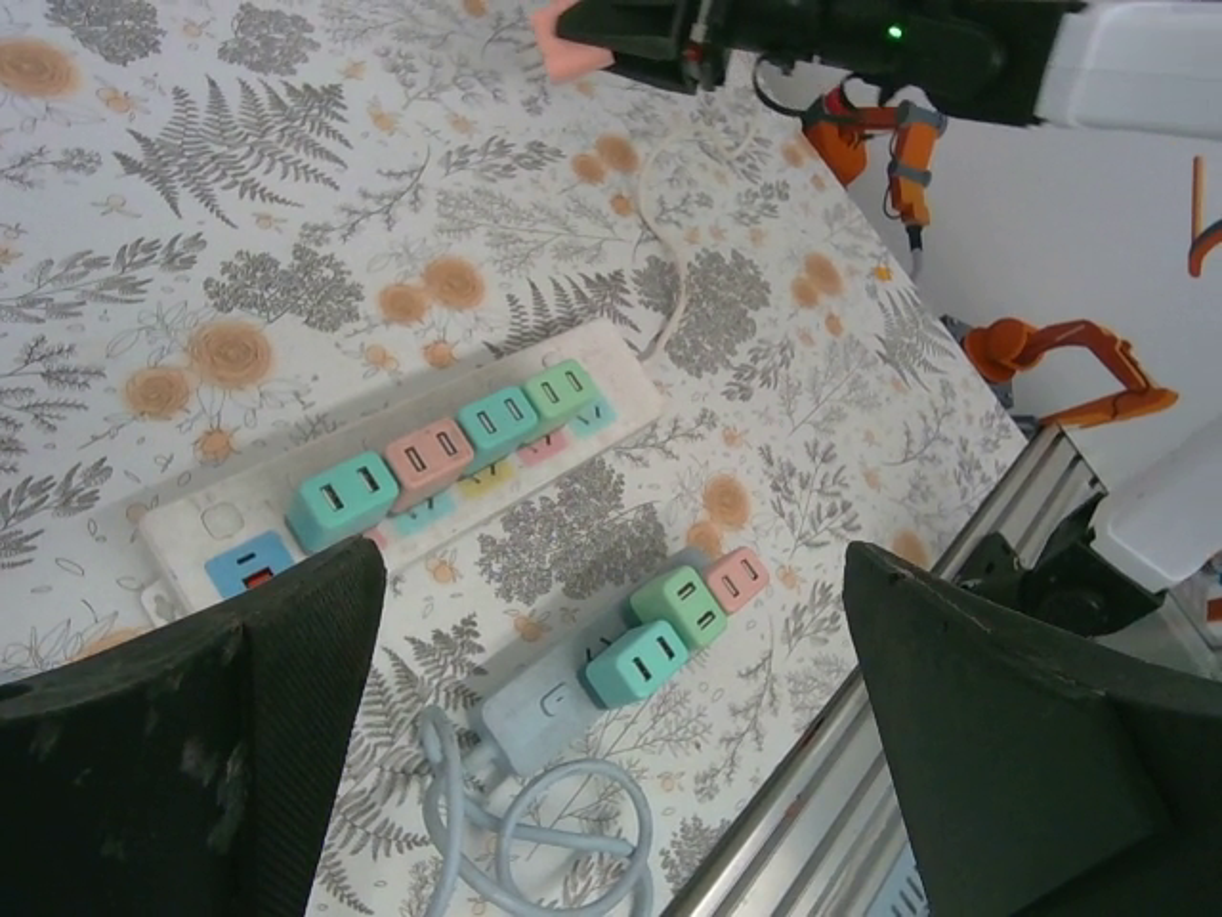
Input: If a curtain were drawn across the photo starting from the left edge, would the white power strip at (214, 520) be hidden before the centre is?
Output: yes
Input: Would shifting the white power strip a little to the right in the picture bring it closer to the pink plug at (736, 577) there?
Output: yes
